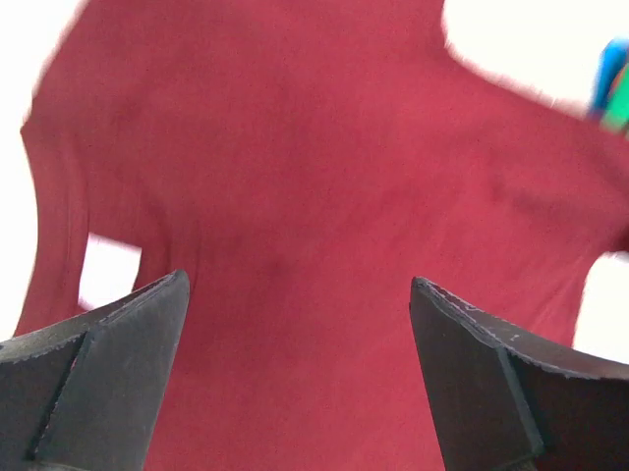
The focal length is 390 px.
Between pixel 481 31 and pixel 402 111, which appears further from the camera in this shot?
pixel 481 31

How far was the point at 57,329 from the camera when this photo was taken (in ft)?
0.293

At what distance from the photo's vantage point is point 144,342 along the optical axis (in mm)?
111

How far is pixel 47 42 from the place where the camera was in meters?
0.208

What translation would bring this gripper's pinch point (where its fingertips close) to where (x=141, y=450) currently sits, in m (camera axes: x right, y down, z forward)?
(-0.044, 0.044, -0.039)

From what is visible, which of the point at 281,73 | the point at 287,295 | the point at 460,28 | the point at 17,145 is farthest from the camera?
the point at 460,28

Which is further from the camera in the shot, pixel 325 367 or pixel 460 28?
pixel 460 28

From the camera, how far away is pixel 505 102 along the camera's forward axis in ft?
1.325

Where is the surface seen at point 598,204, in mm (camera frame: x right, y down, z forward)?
(370, -44, 494)

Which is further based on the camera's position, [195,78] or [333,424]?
[333,424]

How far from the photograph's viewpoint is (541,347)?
8.0 centimetres

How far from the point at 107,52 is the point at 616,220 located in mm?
609

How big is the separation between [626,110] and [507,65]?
0.575 feet

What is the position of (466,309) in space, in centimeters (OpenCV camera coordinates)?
(4.2, 2.0, 10.6)

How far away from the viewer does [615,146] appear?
45.7 centimetres

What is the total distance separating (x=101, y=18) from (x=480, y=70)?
332mm

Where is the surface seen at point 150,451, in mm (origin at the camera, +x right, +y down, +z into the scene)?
(-111, 147, 261)

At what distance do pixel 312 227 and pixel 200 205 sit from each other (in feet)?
0.291

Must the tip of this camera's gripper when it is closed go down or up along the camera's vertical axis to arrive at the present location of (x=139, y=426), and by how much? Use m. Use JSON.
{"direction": "down", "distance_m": 0.036}

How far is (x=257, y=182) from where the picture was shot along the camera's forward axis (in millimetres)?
277

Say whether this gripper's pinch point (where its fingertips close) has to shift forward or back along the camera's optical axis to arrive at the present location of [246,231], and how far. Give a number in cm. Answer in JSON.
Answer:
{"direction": "forward", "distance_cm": 12.8}

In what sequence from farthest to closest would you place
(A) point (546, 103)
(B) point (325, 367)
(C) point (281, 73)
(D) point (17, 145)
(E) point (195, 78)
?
(A) point (546, 103), (B) point (325, 367), (C) point (281, 73), (E) point (195, 78), (D) point (17, 145)

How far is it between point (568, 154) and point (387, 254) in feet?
0.978

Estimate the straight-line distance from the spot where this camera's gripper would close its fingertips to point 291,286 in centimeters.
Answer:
15.3

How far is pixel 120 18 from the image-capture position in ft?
0.733

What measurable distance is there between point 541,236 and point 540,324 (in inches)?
4.48

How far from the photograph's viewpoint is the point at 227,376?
0.282 metres
